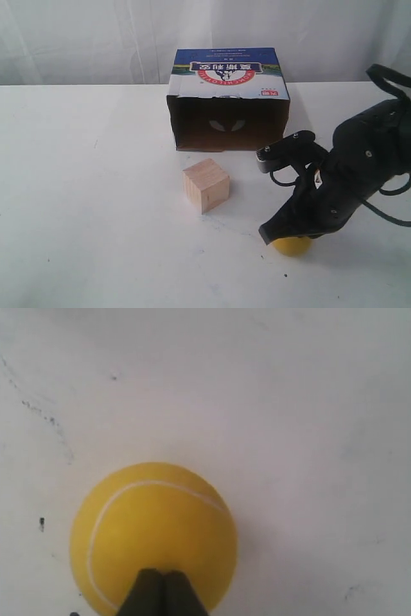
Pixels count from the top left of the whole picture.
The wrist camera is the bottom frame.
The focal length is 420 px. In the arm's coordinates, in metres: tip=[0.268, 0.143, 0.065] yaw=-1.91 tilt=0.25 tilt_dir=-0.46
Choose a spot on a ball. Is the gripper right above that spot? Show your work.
Ball: pixel (150, 528)
Going straight down, the gripper lands at: (153, 553)
Error right in the picture ≈ -0.003 m
Error up in the picture ≈ 0.020 m
Picture right, in the arm's axes = (cos(yaw), sin(yaw)) = (cos(-1.91), sin(-1.91)) = (-0.333, -0.943)
Picture up, in the arm's axes = (-sin(yaw), cos(yaw)) = (0.943, -0.333)
Move = error right · picture right + error up · picture up = -0.003 · (-0.333, -0.943) + 0.020 · (0.943, -0.333) = (0.020, -0.004) m
New position = tip + move = (0.268, 0.143) + (0.020, -0.004) = (0.288, 0.139) m
Distance to move = √(0.020² + (-0.004)²) = 0.02040 m
Lined up (within 0.02 m)? 0.02040 ≥ 0.02, so no
